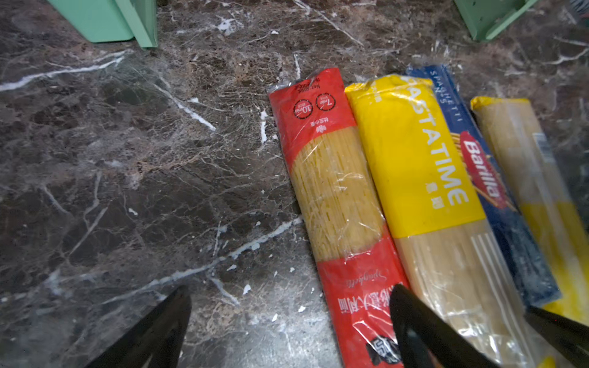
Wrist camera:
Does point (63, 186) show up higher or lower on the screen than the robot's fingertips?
Higher
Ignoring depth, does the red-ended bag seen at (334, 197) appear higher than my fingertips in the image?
Yes
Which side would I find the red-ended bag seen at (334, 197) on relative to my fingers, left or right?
Right
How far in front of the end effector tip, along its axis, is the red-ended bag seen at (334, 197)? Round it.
0.11 m
